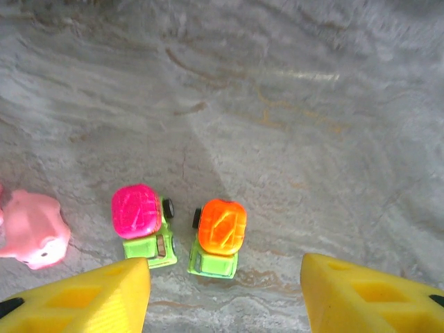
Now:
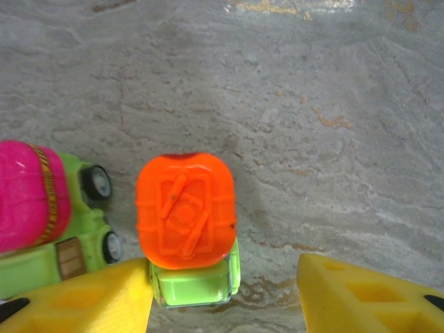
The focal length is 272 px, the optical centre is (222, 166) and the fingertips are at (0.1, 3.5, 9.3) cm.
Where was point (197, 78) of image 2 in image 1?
[226, 155]
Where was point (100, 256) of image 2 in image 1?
[170, 247]
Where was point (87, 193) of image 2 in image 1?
[165, 213]
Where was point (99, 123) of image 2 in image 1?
[170, 173]
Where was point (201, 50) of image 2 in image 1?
[229, 140]
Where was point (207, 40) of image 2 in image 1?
[233, 135]
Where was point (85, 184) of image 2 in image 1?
[164, 208]
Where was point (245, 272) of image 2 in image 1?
[244, 264]
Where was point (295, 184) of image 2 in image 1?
[274, 217]
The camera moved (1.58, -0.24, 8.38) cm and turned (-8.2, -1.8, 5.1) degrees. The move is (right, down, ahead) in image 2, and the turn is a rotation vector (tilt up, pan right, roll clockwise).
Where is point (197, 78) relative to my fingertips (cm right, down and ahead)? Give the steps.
Match in image 1: (226, 155)
Lens distortion: small
Corrected for the turn = (226, 155) rotated by (8.2, 1.8, -5.1) degrees = (232, 115)
Shift in y = 115 - 78 = 37 px
Pixels from centre = 115 - 166 = -51 px
Depth = (focal length * move down - pixels from centre * move ahead) / shift = (272 * (-0.24) - (-51) * 8.38) / 37 = (-65.28 - (-427.38)) / 37 = 362.1 / 37 = 9.8 cm
Right of the camera = (x - centre x) * depth / focal length = (197 - 222) * 9.8 / 272 = -0.9 cm
Down from the camera = (y - centre y) * depth / focal length = (78 - 166) * 9.8 / 272 = -3.2 cm
From the fingertips = (right, down, depth) - fingertips = (-0.9, -3.2, 9.8) - (0.1, 3.5, 9.3) = (-1.0, -6.7, 0.5) cm
Between the fingers? no
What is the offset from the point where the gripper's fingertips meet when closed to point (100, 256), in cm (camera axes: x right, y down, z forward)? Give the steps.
Match in image 1: (170, 247)
Lens distortion: small
Corrected for the turn = (170, 247) rotated by (8.2, 1.8, -5.1) degrees = (186, 210)
Shift in x = 186 - 100 = 86 px
Pixels from centre = 186 - 222 = -36 px
Depth = (focal length * move right - pixels from centre * move ahead) / shift = (272 * 1.58 - (-36) * 8.38) / 86 = (429.76 - (-301.68)) / 86 = 731.44 / 86 = 8.5 cm
Right of the camera = (x - centre x) * depth / focal length = (100 - 222) * 8.5 / 272 = -3.8 cm
Down from the camera = (y - centre y) * depth / focal length = (256 - 166) * 8.5 / 272 = 2.8 cm
From the fingertips = (right, down, depth) - fingertips = (-3.8, 2.8, 8.5) - (0.1, 3.5, 9.3) = (-3.9, -0.7, -0.8) cm
Between the fingers? maybe
